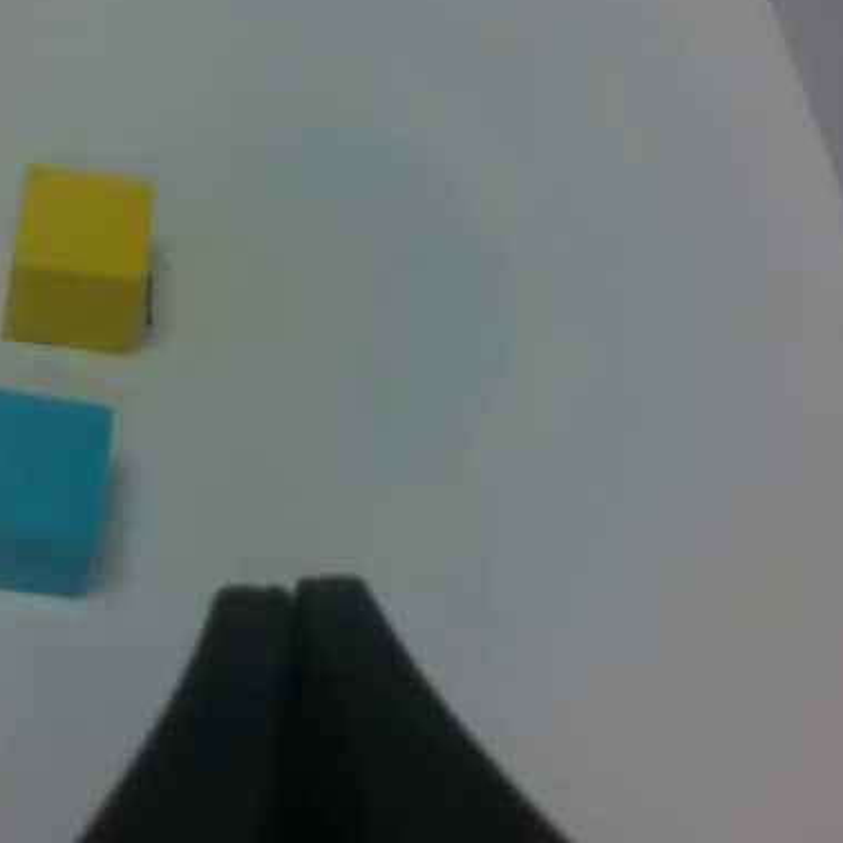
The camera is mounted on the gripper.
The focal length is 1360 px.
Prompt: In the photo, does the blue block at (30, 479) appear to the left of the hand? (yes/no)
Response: yes

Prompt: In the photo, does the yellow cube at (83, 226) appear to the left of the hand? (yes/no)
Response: yes

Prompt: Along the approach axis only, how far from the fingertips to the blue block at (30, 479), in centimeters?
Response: roughly 21.1 cm

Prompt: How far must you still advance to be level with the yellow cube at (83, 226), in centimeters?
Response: roughly 28.5 cm

